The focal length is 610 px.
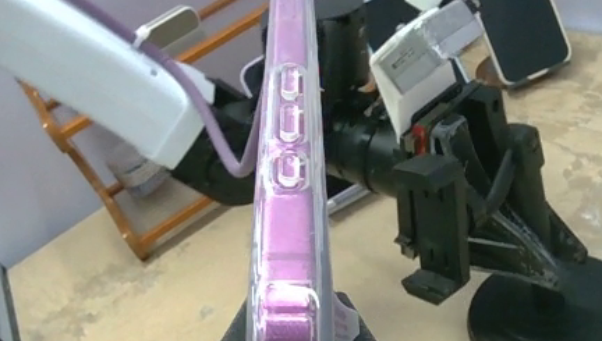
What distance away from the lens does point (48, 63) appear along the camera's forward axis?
37.7 centimetres

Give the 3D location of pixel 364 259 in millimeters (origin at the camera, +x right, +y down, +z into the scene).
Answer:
(56, 79, 531)

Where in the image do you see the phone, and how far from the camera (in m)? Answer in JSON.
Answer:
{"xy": [290, 163], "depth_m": 0.095}

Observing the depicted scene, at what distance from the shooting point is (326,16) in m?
0.379

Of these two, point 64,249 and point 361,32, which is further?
point 64,249

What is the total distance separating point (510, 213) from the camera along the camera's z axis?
35.2cm

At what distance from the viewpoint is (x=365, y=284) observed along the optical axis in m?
0.504

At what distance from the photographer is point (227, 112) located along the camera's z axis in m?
0.414

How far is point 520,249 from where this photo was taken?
35.2 centimetres

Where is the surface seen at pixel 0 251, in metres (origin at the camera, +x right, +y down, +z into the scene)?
(-0.410, 0.111, 0.819)

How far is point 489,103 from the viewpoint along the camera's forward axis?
0.363 metres

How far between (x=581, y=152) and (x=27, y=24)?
447 millimetres

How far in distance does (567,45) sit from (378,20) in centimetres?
20.5

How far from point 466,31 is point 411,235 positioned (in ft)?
0.365

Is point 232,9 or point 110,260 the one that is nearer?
point 110,260

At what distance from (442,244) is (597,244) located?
194 millimetres

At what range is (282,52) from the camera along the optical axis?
125 millimetres

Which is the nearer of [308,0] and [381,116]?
[308,0]
